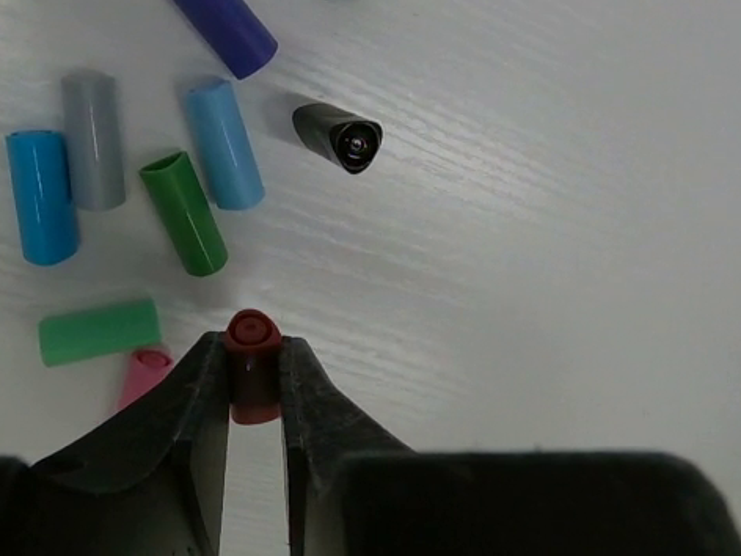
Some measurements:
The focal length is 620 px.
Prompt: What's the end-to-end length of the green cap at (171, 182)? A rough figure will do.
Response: Approx. 3 centimeters.

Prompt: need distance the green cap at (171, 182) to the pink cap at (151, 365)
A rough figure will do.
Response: Approx. 5 centimeters.

